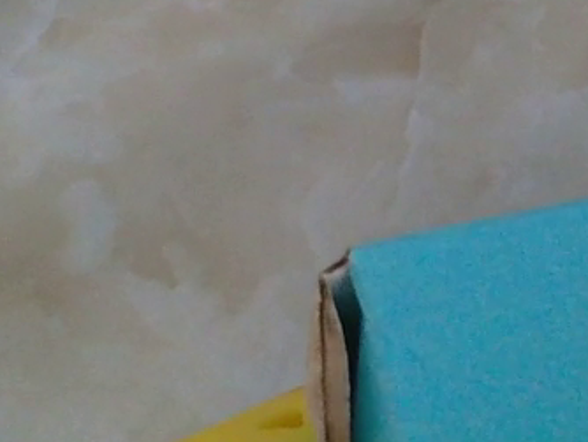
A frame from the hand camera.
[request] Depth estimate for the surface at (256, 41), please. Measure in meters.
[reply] 0.213 meters
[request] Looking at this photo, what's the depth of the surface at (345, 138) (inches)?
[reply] 8.0 inches
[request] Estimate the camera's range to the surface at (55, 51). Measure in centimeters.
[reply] 21.1 centimeters
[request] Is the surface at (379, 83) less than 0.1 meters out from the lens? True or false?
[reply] false
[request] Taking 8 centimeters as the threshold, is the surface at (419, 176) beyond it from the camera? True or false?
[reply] true
